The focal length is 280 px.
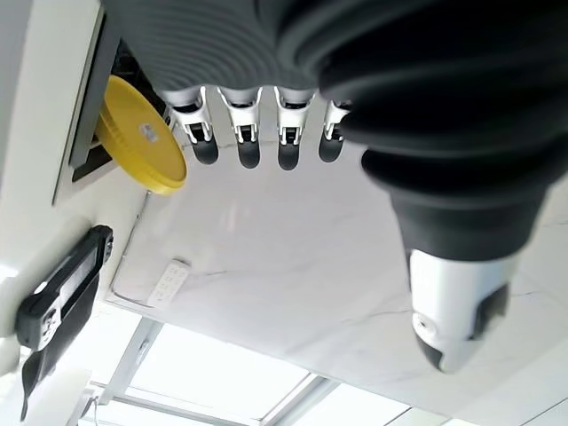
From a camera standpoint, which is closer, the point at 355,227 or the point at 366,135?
the point at 366,135

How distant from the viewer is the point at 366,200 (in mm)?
804

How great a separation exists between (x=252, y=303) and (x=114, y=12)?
0.971 m

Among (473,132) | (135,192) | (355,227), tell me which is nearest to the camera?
(473,132)

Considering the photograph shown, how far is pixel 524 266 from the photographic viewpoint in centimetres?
88.4

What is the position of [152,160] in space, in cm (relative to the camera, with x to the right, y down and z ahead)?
(-20.0, -10.3, 40.1)

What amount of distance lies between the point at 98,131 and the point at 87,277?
0.240 metres

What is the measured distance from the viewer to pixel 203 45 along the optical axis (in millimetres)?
68

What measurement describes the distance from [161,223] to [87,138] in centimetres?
55.7

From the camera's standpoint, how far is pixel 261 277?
3.041 feet

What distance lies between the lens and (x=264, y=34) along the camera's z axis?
61 mm

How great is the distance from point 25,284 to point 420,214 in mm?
446

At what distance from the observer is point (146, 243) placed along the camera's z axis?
2.765 ft

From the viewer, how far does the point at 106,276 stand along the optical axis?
82.9cm

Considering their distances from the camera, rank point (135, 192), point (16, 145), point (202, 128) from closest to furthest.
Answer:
1. point (202, 128)
2. point (16, 145)
3. point (135, 192)

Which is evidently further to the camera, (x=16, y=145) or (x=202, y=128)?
(x=16, y=145)

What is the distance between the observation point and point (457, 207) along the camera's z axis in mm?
61

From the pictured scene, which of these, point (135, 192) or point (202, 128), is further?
point (135, 192)

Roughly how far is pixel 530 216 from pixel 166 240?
0.887 m

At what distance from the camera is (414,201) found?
6.6 cm

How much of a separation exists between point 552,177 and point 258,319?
1.029 meters

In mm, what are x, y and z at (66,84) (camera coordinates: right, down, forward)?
(-184, -120, 225)

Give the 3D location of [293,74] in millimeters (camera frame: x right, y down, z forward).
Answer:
(1, -42, 74)
